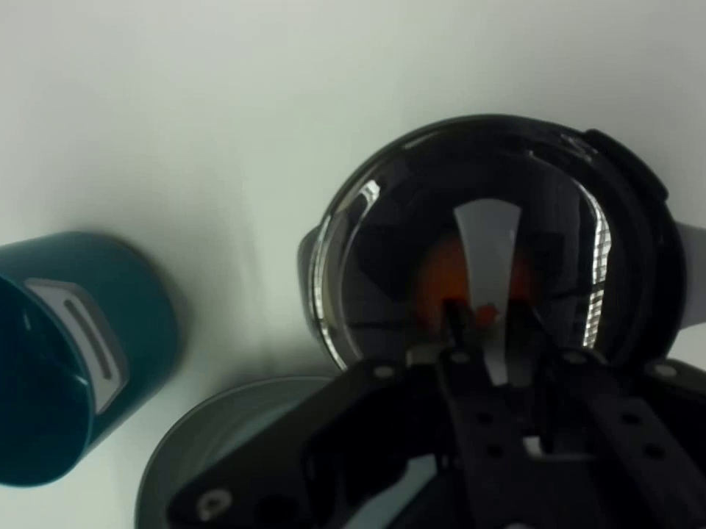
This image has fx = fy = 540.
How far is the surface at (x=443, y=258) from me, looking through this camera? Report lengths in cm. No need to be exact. 17
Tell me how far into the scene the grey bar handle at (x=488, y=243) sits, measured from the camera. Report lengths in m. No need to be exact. 0.17
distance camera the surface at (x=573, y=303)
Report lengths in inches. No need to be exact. 7
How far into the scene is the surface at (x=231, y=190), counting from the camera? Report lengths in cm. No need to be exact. 29
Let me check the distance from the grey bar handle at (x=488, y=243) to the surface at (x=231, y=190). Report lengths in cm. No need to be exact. 16
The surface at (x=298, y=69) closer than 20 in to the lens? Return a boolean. true
